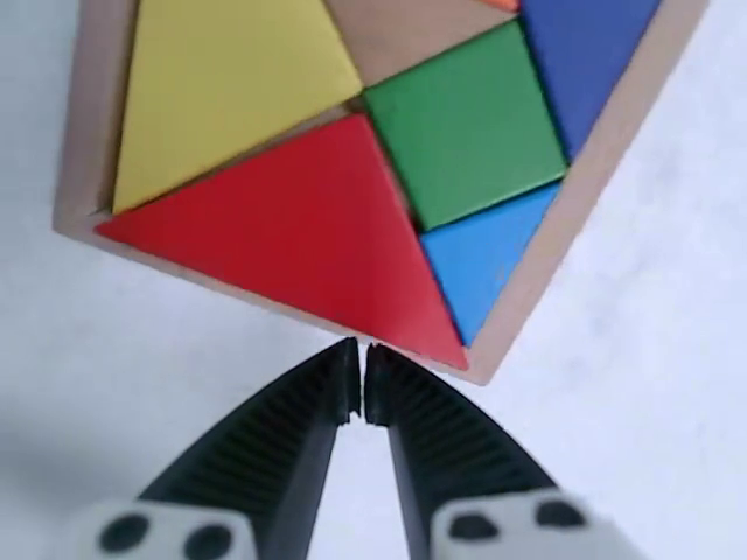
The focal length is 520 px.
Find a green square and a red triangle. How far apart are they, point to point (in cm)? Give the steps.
Green square: at (462, 121), depth ≈ 11.7 cm
Red triangle: at (301, 226), depth ≈ 13.1 cm
Offset across the image ≈ 4.4 cm
Depth offset = 13.1 − 11.7 = 1.4 cm
Total distance = √(offset across the image² + depth offset²) = √(4.4² + 1.4²) = 4.6 cm
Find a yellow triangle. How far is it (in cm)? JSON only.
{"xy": [229, 72], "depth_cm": 11.7}
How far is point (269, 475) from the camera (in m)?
0.09
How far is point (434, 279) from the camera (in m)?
0.13
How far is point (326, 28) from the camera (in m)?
0.11
